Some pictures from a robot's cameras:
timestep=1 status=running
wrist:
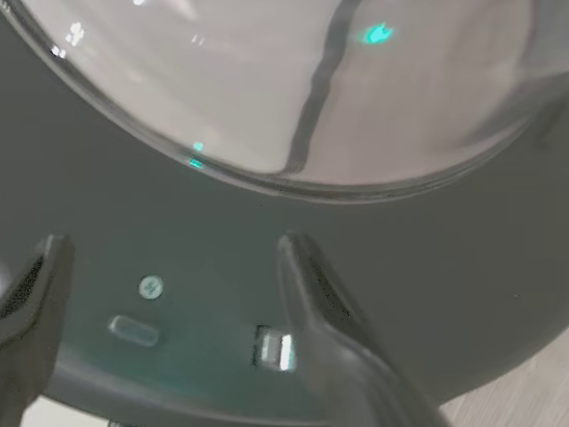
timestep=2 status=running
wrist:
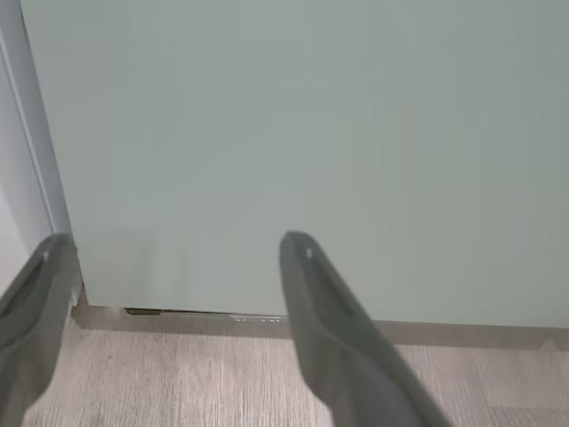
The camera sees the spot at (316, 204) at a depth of 34.1 centimeters.
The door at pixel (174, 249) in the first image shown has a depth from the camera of 17.9 centimeters.
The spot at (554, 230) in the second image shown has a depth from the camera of 38.6 centimeters.
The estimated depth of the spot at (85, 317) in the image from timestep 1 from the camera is 16.1 centimeters.
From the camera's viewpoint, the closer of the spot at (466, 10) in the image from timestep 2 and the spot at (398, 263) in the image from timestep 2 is the spot at (466, 10) in the image from timestep 2.
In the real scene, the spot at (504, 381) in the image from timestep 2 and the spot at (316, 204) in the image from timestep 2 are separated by 34.0 centimeters, point to point.
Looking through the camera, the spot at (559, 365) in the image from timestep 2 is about 58.3 centimeters away.
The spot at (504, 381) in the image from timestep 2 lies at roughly 55.9 centimeters from the camera.
